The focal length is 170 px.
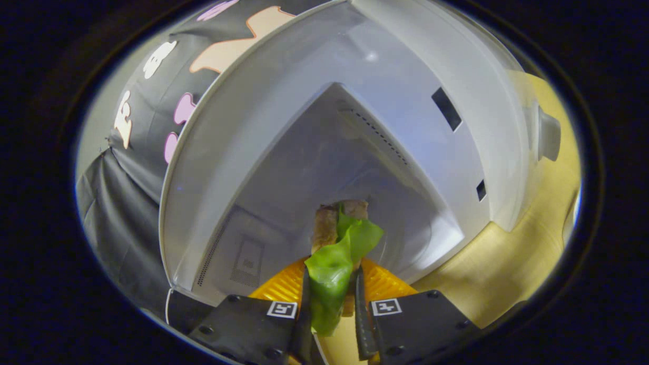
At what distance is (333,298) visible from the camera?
3.11 inches

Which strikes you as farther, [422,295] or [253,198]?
[253,198]

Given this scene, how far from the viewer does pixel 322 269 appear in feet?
0.30

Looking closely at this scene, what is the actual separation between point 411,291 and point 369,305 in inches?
1.24

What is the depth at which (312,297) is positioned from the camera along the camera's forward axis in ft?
0.27

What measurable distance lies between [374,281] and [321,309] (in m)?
0.04

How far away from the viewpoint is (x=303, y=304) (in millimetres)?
65

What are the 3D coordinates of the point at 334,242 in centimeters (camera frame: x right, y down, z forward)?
(0.7, 4.7, 10.9)

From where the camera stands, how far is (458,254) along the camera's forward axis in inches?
5.23

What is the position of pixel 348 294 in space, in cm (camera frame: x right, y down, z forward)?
(1.5, 8.2, 8.4)

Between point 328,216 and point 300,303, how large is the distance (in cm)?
7.1

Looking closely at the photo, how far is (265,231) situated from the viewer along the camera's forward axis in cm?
34.1

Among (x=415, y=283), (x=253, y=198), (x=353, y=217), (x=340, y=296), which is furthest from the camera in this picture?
(x=253, y=198)

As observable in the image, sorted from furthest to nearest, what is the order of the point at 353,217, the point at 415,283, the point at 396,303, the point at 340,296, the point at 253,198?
the point at 253,198 > the point at 415,283 > the point at 353,217 > the point at 340,296 > the point at 396,303

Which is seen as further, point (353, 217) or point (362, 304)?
point (353, 217)

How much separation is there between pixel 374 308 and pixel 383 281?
0.109 feet

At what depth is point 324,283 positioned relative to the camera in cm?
8.6

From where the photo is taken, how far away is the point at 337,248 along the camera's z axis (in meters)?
0.10

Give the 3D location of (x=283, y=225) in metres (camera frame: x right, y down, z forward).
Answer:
(-0.088, 0.104, 0.342)

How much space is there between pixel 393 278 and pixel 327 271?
44 millimetres

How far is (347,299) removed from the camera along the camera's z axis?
0.08 metres

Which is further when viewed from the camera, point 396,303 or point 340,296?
point 340,296

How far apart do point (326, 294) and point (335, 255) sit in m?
0.03
